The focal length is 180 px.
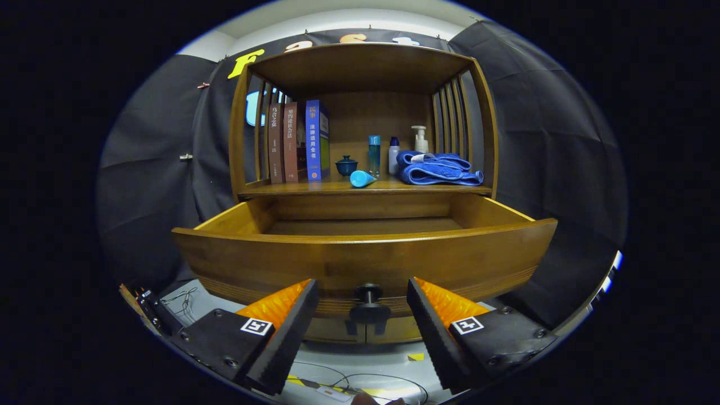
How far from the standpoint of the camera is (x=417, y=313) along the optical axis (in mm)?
108

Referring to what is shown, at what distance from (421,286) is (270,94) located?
1.973 ft

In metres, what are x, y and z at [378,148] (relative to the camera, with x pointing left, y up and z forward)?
(-0.044, 0.210, 0.526)

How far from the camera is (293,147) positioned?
44.8 cm

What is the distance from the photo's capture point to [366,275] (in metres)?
0.156

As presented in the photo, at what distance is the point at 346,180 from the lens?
1.476ft

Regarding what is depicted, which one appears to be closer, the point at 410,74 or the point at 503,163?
the point at 410,74

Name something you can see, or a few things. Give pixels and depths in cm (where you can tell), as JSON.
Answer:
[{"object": "small dark blue lidded pot", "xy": [346, 165], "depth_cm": 51.5}, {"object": "pump bottle", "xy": [419, 139], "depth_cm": 52.1}, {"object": "countertop", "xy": [315, 187]}, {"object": "wooden drawer", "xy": [365, 256]}, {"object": "small white bottle", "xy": [394, 153]}, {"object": "folded blue towel", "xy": [439, 169], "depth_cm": 34.1}]

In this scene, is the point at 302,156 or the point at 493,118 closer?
the point at 493,118

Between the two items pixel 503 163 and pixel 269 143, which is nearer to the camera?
pixel 269 143

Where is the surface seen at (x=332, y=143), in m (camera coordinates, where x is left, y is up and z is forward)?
(0.113, 0.270, 0.605)

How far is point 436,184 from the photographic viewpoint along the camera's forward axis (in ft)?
1.130

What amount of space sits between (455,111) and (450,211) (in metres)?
0.334

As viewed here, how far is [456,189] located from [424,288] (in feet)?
0.811

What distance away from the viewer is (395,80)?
0.438 m

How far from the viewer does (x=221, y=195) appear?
0.921 metres

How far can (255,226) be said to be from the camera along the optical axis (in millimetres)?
340

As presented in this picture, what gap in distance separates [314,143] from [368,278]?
43.0 cm
